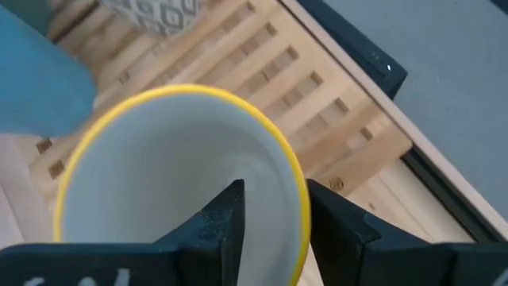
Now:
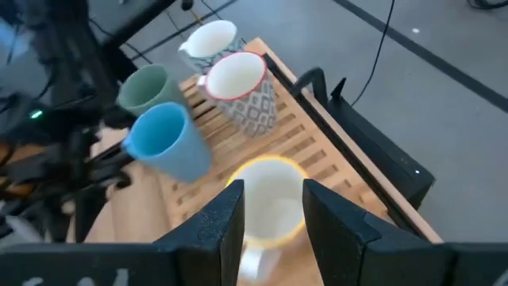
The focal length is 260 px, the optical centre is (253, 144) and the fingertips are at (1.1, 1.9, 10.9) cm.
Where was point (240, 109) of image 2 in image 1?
out of view
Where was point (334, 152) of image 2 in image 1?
[311, 50]
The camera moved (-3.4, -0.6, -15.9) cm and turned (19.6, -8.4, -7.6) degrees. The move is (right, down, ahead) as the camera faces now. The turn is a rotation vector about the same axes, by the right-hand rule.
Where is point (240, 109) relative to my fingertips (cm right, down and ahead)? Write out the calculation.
In image 1: out of view, so can't triangulate
Depth by eye ≈ 32.9 cm
Right of the camera = (x − centre x) × depth / focal length = (240 − 253) × 32.9 / 260 = -1.6 cm
Down from the camera = (y − centre y) × depth / focal length = (109 − 144) × 32.9 / 260 = -4.4 cm
From the fingertips = (right, down, depth) − fingertips = (-1.6, -4.4, 32.9) − (1.1, 1.9, 10.9) = (-2.7, -6.3, 22.0) cm
Between the fingers? no
